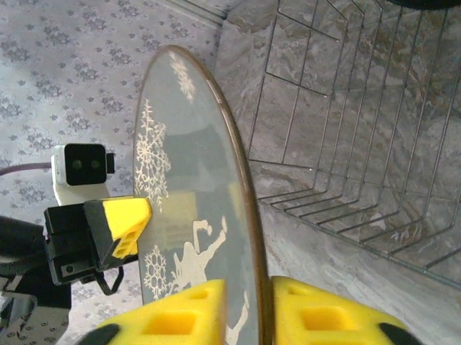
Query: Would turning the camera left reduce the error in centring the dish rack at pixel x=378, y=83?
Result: no
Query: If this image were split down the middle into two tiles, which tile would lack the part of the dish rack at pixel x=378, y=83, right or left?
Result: left
